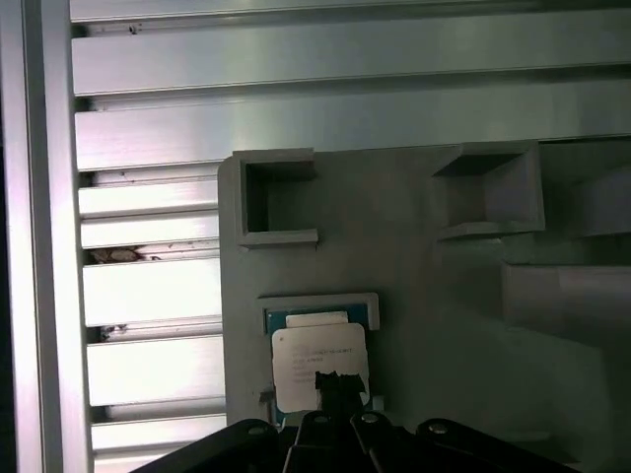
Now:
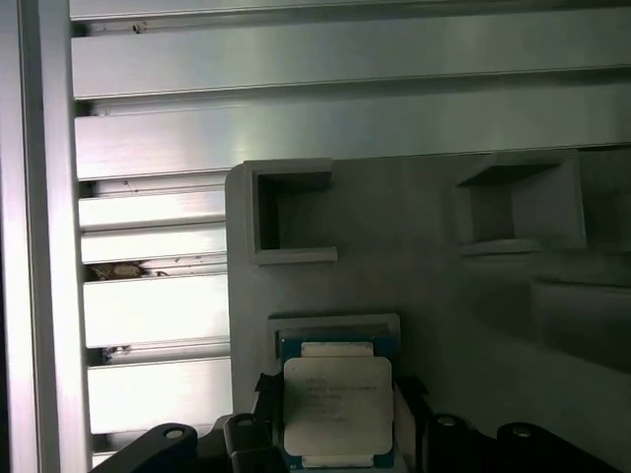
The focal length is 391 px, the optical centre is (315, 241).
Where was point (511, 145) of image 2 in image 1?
[483, 137]
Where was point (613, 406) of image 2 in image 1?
[577, 379]
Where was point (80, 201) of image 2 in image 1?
[80, 190]
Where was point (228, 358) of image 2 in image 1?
[220, 335]
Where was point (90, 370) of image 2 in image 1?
[89, 347]
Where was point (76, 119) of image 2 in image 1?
[76, 115]
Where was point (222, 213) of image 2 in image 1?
[214, 201]
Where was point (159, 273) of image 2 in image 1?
[153, 258]
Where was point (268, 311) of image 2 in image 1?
[257, 291]
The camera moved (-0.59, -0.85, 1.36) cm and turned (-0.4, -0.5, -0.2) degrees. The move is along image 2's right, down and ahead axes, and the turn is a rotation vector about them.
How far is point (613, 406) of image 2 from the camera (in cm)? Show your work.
Match in image 1: (577, 379)
Lens distortion: small
Without the rotation = (577, 379) rotated by (0.4, 0.5, 0.2) degrees = (581, 378)
Parallax in x = 581 - 613 = -32 px
Pixels from centre = 581 - 315 = 266 px
Depth = (focal length * move right - pixels from centre * move ahead) / parallax = (391 * (-0.59) - 266 * 1.36) / (-32) = (-230.69 - 361.76) / (-32) = -592.45 / (-32) = 18.5 cm
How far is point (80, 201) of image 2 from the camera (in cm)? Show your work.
Match in image 1: (80, 190)
Lens distortion: small
Without the rotation = (80, 190) rotated by (0.4, 0.5, 0.2) degrees = (85, 187)
Parallax in y = 187 - 201 = -14 px
Pixels from centre = 187 - 241 = -54 px
Depth = (focal length * move down - pixels from centre * move ahead) / parallax = (391 * (-0.85) - (-54) * 1.36) / (-14) = (-332.35 - (-73.44)) / (-14) = -258.91 / (-14) = 18.5 cm
